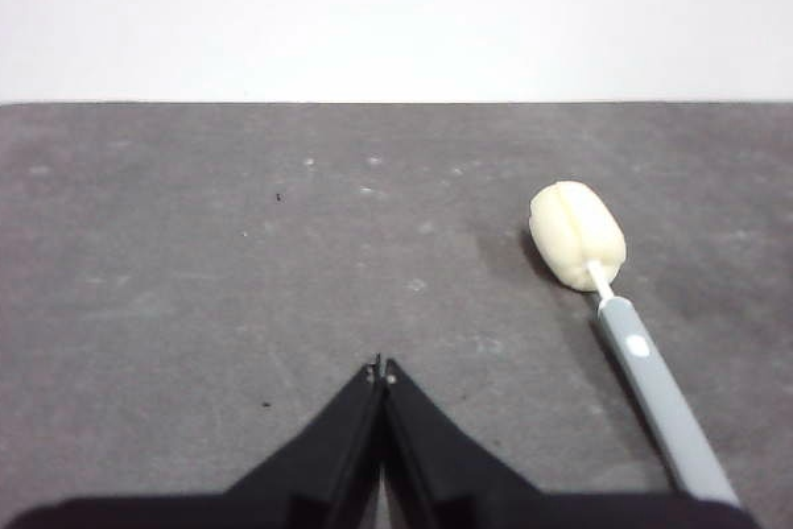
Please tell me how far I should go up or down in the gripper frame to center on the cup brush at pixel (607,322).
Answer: down: 81 mm
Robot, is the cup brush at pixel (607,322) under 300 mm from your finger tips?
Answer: yes
